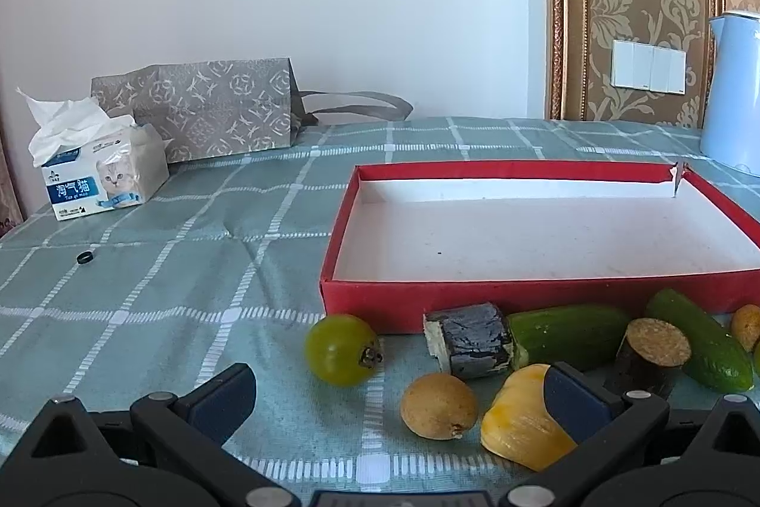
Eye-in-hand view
Input: If a loop walks image rows from top to bottom, which of the dark sugarcane chunk at (469, 340) or the tissue pack at (102, 170) does it hit last?
Output: the dark sugarcane chunk
Input: With zero at the image's left edge, would a horizontal ruler reading at the tissue pack at (102, 170) exceed one at the dark sugarcane chunk at (469, 340)?
Output: no
Input: If a curtain were drawn across the photo starting from the left edge, would the cucumber at (570, 334) be hidden before the centre is?
Output: no
Input: Turn the photo upside down with a half-turn. Is the cucumber at (570, 334) then to the left or right of the brown longan at (439, 405)?
Output: left
